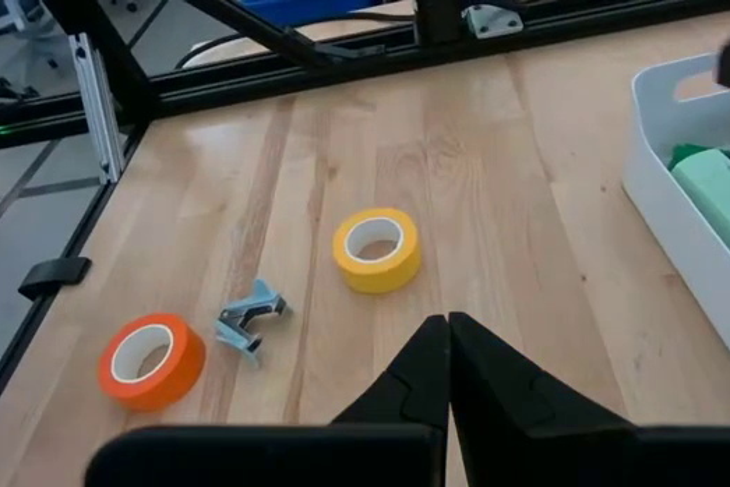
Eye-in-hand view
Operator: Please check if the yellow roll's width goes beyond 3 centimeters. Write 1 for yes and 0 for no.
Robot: 1
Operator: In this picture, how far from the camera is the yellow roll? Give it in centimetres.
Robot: 33.5 centimeters
